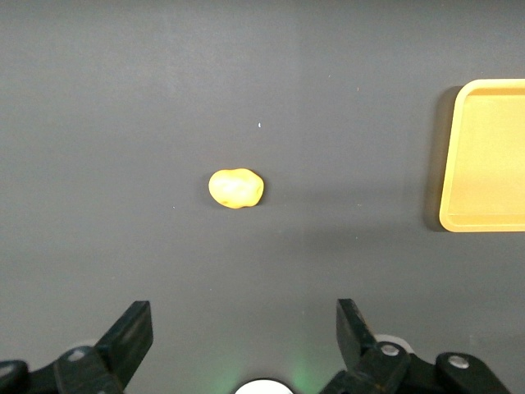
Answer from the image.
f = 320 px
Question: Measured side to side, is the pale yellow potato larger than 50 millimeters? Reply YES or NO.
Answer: YES.

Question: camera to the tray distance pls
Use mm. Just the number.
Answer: 580

